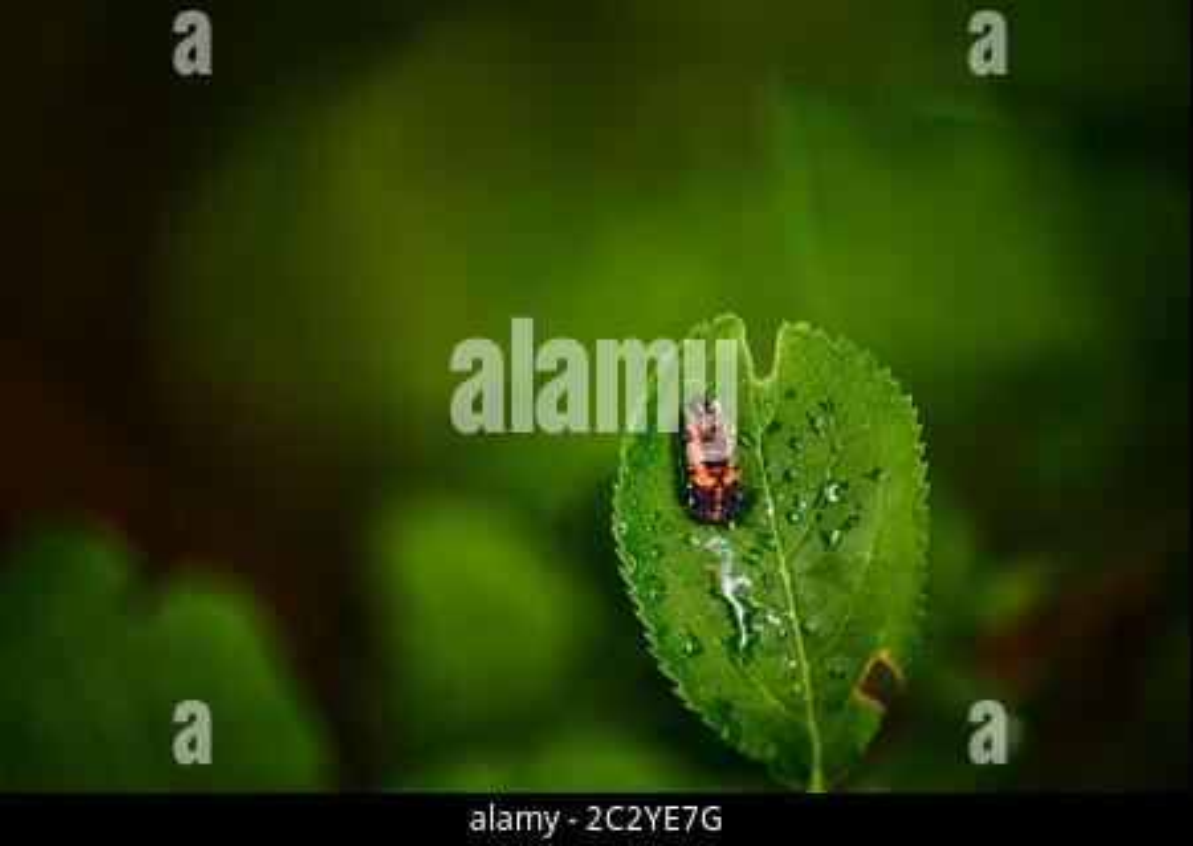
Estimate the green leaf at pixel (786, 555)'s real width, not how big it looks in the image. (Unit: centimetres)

2.3 centimetres

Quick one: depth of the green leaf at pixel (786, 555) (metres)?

0.159 metres

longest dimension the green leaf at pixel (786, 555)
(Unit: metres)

0.034 metres

